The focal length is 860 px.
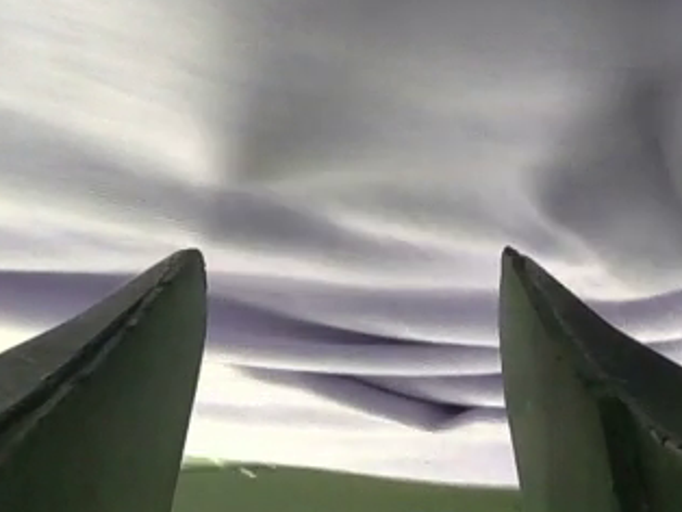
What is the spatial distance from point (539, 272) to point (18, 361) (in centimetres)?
7.6

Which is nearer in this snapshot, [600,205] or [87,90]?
[87,90]

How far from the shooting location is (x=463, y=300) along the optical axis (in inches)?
8.05

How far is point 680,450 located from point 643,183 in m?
0.105

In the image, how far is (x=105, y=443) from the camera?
0.330 ft

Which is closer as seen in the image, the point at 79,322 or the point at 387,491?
the point at 79,322

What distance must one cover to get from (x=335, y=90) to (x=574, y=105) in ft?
0.136

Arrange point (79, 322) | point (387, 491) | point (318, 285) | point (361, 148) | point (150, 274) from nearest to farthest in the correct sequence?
point (79, 322) → point (150, 274) → point (361, 148) → point (318, 285) → point (387, 491)

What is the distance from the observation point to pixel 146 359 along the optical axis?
115 millimetres

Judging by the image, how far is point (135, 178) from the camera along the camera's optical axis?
17.3cm

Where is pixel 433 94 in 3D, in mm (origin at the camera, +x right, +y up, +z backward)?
(16, 28, -145)

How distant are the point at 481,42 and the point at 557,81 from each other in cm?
1.6

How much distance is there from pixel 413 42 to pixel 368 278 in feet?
0.261

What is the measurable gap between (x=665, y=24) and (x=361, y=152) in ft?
0.197

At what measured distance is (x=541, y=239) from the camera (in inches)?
7.20

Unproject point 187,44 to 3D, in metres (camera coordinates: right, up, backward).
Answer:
(-0.025, 0.035, -0.138)

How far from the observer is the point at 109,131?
16.0 cm

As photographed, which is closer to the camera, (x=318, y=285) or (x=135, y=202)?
(x=135, y=202)

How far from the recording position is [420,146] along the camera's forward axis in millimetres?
158

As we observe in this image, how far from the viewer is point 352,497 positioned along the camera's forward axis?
0.366 m

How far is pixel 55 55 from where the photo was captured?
14.2cm

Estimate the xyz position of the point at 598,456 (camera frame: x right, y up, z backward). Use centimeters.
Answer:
(2.4, -1.9, -8.1)

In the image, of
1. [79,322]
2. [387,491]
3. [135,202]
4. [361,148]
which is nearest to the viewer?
[79,322]
